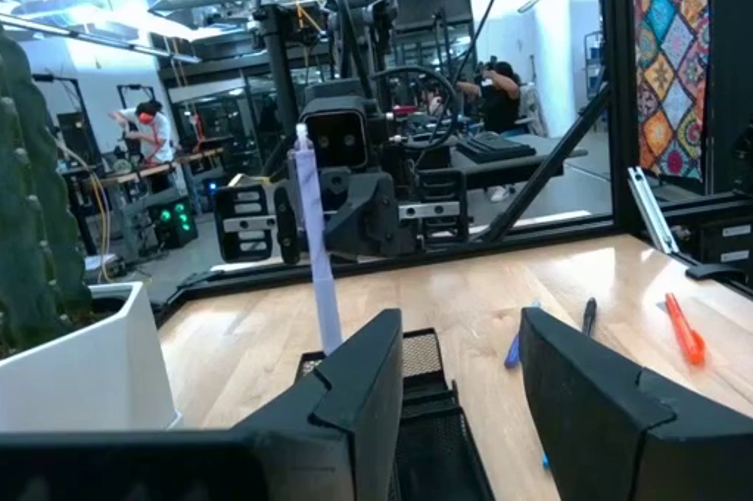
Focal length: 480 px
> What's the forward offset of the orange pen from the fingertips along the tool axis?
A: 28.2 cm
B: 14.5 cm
A: 28.2 cm
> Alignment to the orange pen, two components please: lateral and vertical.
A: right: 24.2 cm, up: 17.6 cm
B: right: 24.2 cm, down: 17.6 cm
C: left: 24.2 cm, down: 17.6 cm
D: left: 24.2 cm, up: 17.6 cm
B: right: 24.2 cm, down: 17.6 cm
